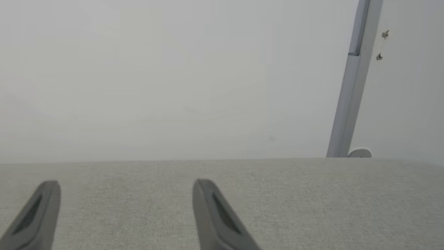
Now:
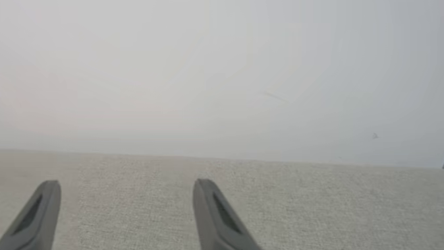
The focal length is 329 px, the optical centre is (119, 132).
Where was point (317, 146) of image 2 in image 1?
[229, 149]
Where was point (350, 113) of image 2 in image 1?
[249, 121]
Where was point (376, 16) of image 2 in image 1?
[258, 48]
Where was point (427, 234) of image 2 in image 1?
[281, 196]
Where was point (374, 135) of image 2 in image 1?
[270, 138]
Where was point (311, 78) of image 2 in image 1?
[218, 95]
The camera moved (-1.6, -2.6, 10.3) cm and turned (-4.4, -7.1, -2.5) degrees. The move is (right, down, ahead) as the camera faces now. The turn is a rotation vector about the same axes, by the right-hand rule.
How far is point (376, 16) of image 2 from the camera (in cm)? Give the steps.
Match in image 1: (258, 48)
Lens distortion: too large to triangulate
Estimated depth ≈ 40.9 cm
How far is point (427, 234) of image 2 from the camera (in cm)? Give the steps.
Match in image 1: (281, 196)
Lens distortion: too large to triangulate
Estimated depth ≈ 25.3 cm
